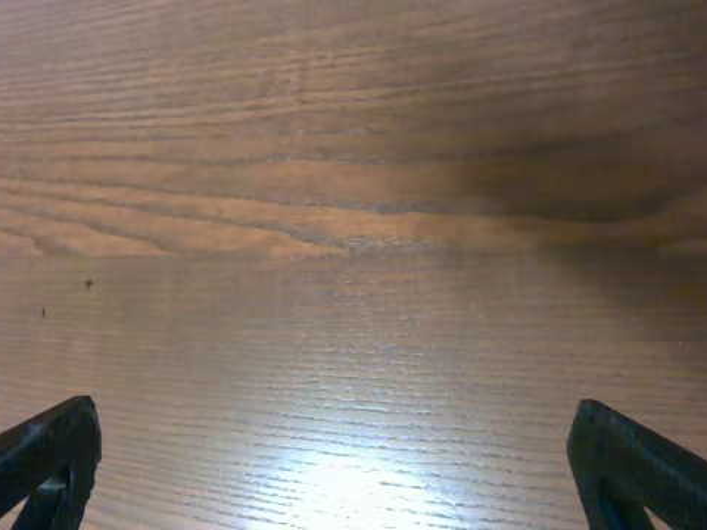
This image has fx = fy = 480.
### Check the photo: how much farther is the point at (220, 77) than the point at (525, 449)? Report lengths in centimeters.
About 6.5cm.

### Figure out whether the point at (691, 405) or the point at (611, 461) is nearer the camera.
The point at (611, 461).

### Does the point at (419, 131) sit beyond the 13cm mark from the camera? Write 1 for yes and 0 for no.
1

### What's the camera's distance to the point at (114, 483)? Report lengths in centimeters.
About 25.8cm.

